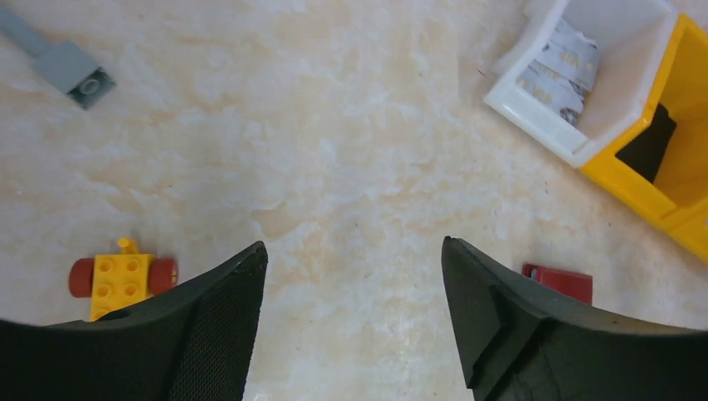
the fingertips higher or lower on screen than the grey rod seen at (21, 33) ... Lower
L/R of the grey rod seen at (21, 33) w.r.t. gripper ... Left
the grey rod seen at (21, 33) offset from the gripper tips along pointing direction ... 17 cm
